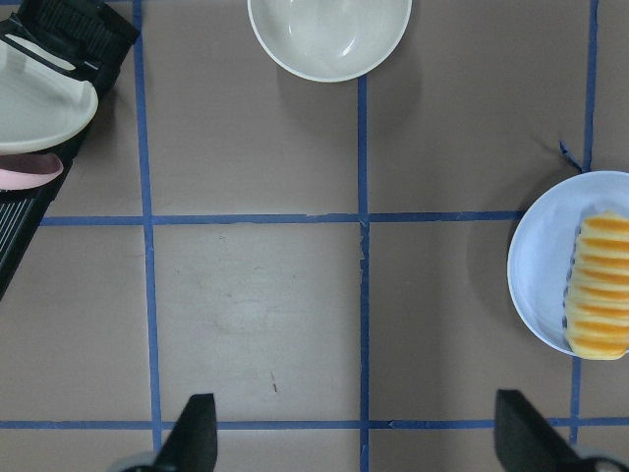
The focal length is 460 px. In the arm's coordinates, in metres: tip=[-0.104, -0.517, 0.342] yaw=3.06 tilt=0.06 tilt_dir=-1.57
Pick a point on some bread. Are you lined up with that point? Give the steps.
Bread: pixel (600, 285)
Where the gripper would land: (332, 272)
Gap right in the image: about 0.272 m
Gap up in the image: about -0.014 m
Image right, in the arm's axes = (cos(yaw), sin(yaw)) = (cos(3.06), sin(3.06)) = (-0.997, 0.082)
Image up, in the arm's axes = (-sin(yaw), cos(yaw)) = (-0.082, -0.997)
Move = gap right * image right + gap up * image up = 0.272 * (-0.997, 0.082) + (-0.014) * (-0.082, -0.997) = (-0.270, 0.036) m
Goal = tip + move = (-0.104, -0.517) + (-0.270, 0.036) = (-0.374, -0.481) m
Distance to move = sqrt((-0.270)^2 + 0.036^2) = 0.272 m
Lined up (within 0.02 m)? 0.272 >= 0.02, so no
